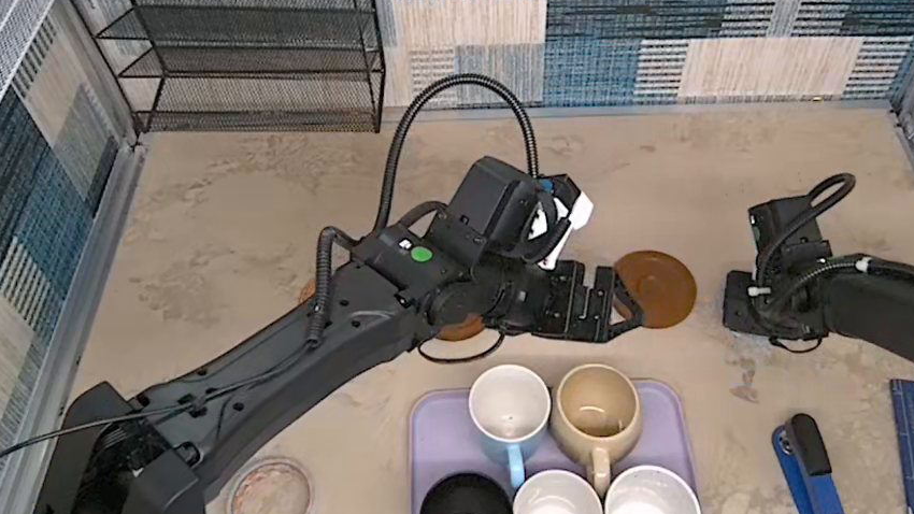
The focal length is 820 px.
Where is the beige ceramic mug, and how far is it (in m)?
(596, 415), 0.914 m
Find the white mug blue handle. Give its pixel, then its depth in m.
(507, 404), 0.888 m
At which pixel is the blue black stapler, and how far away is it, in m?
(810, 474), 0.839 m
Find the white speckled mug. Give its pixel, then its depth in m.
(653, 512), 0.844 m
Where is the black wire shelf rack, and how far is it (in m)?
(252, 16), 1.133 m
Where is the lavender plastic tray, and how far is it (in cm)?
(445, 438), 90.3 cm
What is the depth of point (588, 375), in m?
0.867
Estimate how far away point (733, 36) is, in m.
1.173
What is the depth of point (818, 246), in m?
0.794
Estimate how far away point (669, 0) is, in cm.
113.0
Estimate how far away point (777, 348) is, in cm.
84.4
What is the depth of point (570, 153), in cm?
117.8
